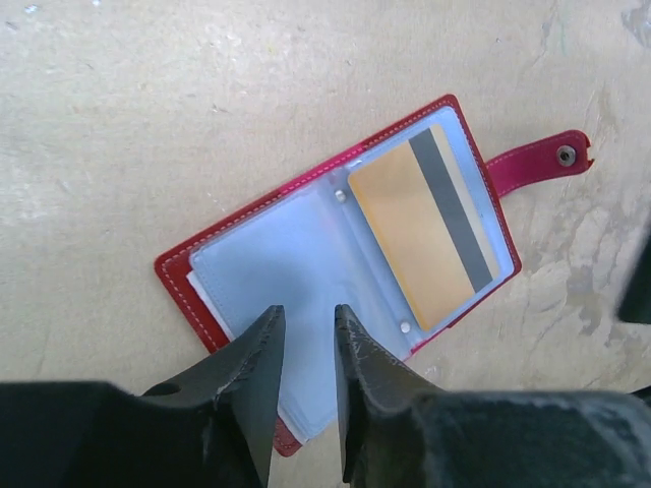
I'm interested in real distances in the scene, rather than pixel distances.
Prompt: How distant is pixel column 374, row 24 from pixel column 522, row 280?
Response: 157 millimetres.

Prompt: what is distance of pixel column 107, row 470 to the camera
Response: 36 millimetres.

Prompt: What distance separates pixel column 515, row 106 from the camera?
Response: 213 millimetres.

Prompt: Pixel column 522, row 280 vs pixel column 17, row 94: is the first one farther from the camera?
Response: Yes.

